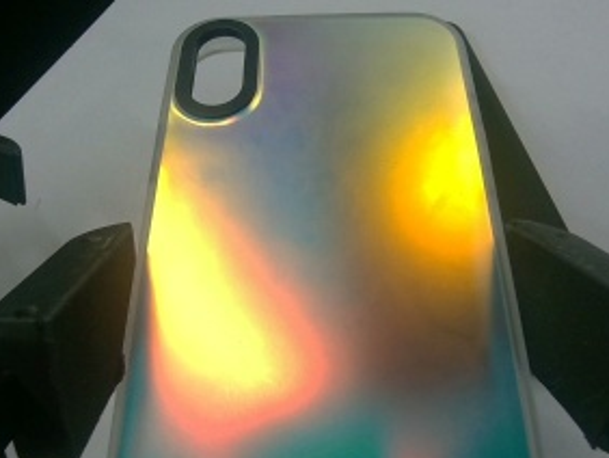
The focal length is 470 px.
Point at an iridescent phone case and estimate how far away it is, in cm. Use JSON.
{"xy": [325, 281], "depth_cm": 8.1}
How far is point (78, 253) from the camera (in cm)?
8.2
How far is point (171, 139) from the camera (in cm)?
9.4
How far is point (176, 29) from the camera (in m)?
0.35
